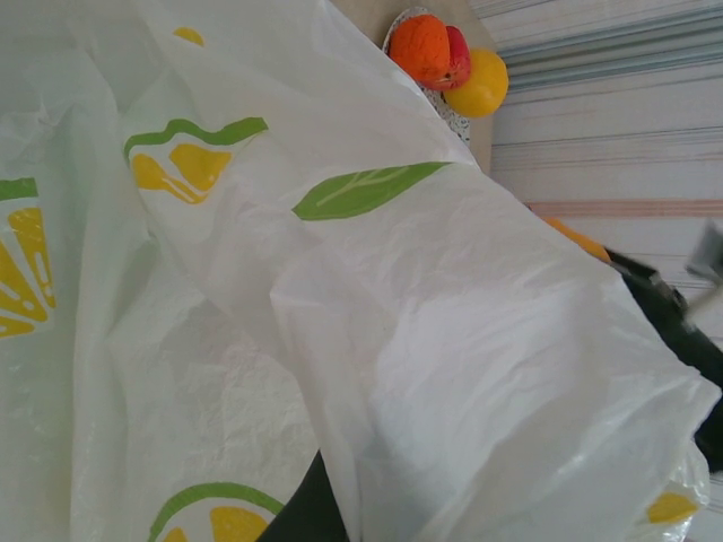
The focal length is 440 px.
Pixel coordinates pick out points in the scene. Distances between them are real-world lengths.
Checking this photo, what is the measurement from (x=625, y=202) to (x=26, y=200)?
0.78 metres

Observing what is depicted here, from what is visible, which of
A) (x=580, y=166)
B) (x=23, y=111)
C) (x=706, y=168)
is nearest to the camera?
(x=23, y=111)

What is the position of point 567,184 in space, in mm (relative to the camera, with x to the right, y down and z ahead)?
(361, -143, 751)

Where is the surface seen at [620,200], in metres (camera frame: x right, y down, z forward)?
(0.429, -0.110, 0.709)

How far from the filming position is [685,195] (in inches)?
26.09

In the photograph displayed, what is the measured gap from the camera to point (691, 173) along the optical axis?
657mm

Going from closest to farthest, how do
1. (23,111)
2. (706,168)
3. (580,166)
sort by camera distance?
1. (23,111)
2. (706,168)
3. (580,166)

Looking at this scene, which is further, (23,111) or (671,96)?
(671,96)

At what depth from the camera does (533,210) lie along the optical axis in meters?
0.78

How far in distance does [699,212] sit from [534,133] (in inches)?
11.06

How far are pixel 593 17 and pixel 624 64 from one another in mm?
107

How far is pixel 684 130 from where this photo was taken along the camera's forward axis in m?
0.66

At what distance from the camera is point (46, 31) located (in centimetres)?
19.2

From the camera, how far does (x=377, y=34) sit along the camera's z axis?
0.43 meters

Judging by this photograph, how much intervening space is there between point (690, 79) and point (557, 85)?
187 millimetres

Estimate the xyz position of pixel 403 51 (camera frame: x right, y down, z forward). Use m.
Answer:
(0.045, -0.207, 0.418)

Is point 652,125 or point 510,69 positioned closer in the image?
point 652,125

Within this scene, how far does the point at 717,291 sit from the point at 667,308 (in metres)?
0.03

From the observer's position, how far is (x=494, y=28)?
0.69 metres

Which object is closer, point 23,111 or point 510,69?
point 23,111

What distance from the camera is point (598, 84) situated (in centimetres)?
71.8

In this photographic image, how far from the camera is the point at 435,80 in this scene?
0.46 meters

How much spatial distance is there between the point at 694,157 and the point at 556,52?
270mm
